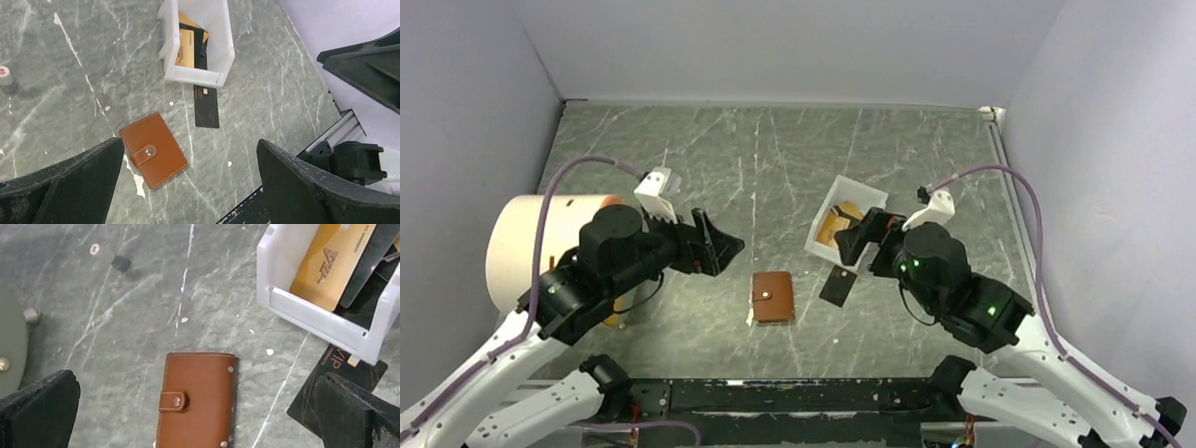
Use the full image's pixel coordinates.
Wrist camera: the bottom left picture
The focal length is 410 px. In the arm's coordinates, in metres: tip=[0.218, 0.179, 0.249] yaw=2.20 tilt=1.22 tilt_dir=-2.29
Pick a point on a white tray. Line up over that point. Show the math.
White tray: at (316, 310)
Going straight down, the gripper lands at: (352, 418)
Offset right in the image ≈ -0.011 m
Offset up in the image ≈ 0.085 m
Image right, in the arm's axes = (cos(yaw), sin(yaw)) = (cos(2.20), sin(2.20)) = (-0.589, 0.808)
Image up, in the arm's axes = (-sin(yaw), cos(yaw)) = (-0.808, -0.589)
Move = offset right × image right + offset up × image up = -0.011 × (-0.589, 0.808) + 0.085 × (-0.808, -0.589) = (-0.062, -0.059) m
New position = tip + move = (0.218, 0.179) + (-0.062, -0.059) = (0.156, 0.120) m
Length of the move = √((-0.062)² + (-0.059)²) = 0.086 m
Lined up before moving (within 0.02 m)? 0.086 ≥ 0.02, so no
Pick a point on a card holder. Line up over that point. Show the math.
Card holder: at (198, 407)
Going straight down, the gripper lands at: (352, 418)
Offset right in the image ≈ -0.145 m
Offset up in the image ≈ 0.014 m
Image right, in the arm's axes = (cos(yaw), sin(yaw)) = (cos(2.20), sin(2.20)) = (-0.589, 0.808)
Image up, in the arm's axes = (-sin(yaw), cos(yaw)) = (-0.808, -0.589)
Move = offset right × image right + offset up × image up = -0.145 × (-0.589, 0.808) + 0.014 × (-0.808, -0.589) = (0.074, -0.125) m
New position = tip + move = (0.218, 0.179) + (0.074, -0.125) = (0.292, 0.054) m
Length of the move = √(0.074² + (-0.125)²) = 0.145 m
Lined up before moving (within 0.02 m)? 0.145 ≥ 0.02, so no
